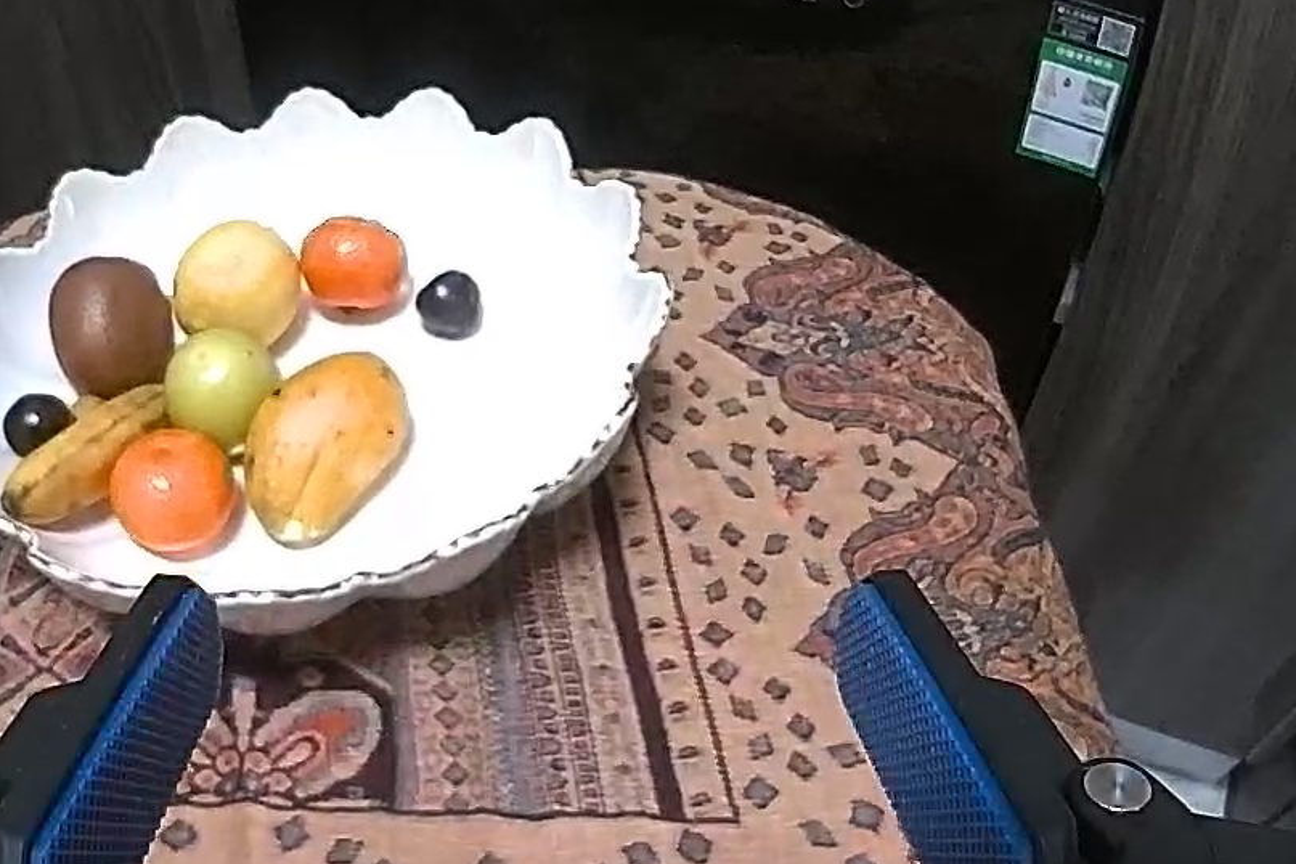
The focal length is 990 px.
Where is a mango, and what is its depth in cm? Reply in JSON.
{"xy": [330, 445], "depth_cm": 34.2}
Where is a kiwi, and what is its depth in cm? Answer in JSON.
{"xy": [108, 325], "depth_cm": 37.6}
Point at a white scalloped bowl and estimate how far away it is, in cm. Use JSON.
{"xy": [514, 257], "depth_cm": 43.4}
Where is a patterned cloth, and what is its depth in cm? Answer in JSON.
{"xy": [595, 819], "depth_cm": 26.9}
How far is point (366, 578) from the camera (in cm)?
27.6
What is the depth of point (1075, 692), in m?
0.29
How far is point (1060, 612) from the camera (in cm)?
32.0
